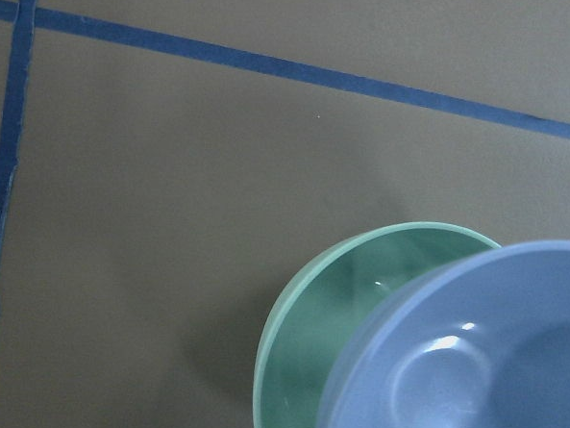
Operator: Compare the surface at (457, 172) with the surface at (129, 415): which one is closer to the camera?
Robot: Between the surface at (129, 415) and the surface at (457, 172), the nearer to the camera turns out to be the surface at (129, 415).
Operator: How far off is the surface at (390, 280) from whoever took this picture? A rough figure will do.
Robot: From where the picture was taken, the surface at (390, 280) is about 0.25 m away.
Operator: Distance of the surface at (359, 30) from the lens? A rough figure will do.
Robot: From the viewpoint of this photo, the surface at (359, 30) is 0.26 m away.
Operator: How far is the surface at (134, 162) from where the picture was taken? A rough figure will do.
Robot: Relative to the camera, the surface at (134, 162) sits at a depth of 0.23 m.
